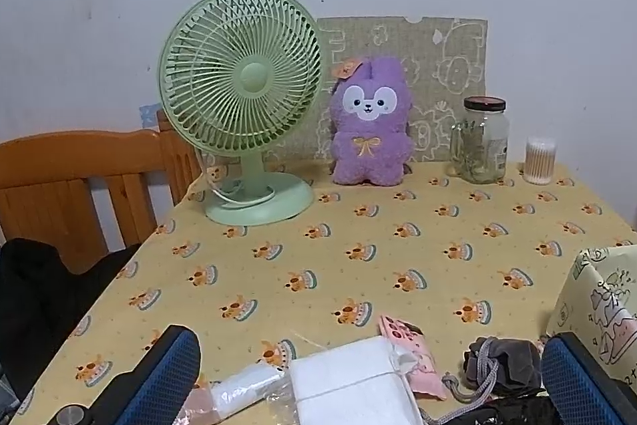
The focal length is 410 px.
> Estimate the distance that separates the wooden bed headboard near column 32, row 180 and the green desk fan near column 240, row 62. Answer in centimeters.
73 centimeters.
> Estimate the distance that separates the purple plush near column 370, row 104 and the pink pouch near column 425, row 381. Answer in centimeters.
48 centimeters.
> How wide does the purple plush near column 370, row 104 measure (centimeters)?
12 centimeters.
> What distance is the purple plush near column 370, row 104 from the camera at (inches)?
26 inches.
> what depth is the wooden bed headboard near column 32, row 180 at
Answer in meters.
0.74 meters.
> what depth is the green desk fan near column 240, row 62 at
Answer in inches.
17 inches.
